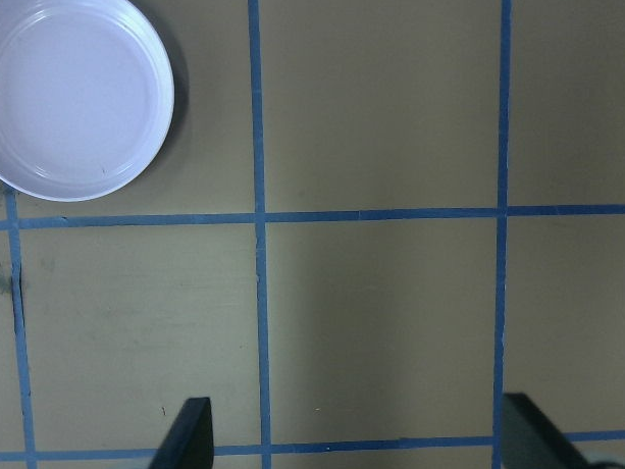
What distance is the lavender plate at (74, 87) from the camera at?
Roughly 45.0 centimetres

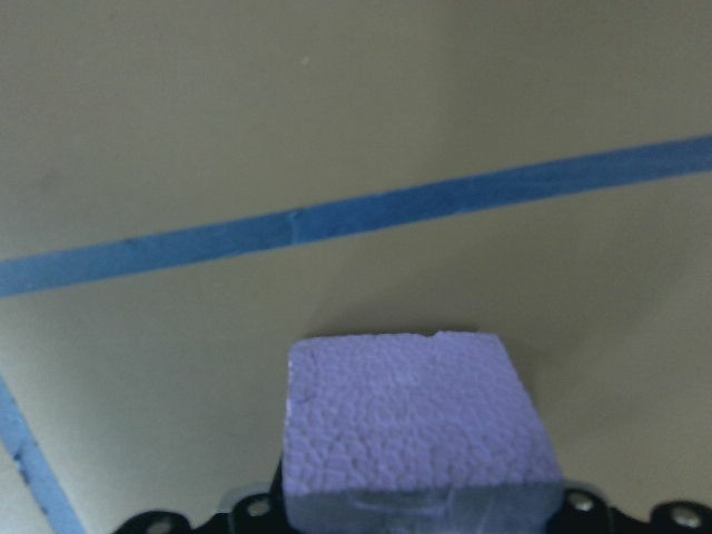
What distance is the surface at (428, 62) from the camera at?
Roughly 12.5 centimetres

